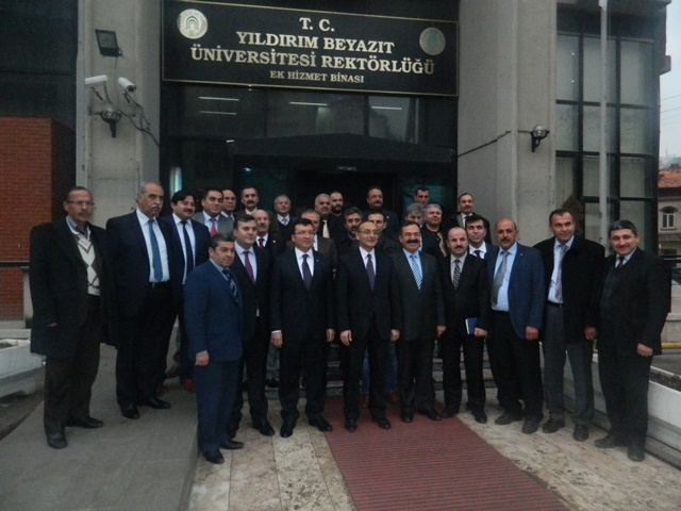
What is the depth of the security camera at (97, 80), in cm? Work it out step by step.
Edge pixels: (84, 83), (108, 78)
True size ≈ 29.2 cm
Apparent size = √((108 - 84)² + (83 - 78)²) = 25 px
Focal length ≈ 490 px
Distance = focal length × true size / apparent size = 490 × 29.2 / 25 = 572.3 cm
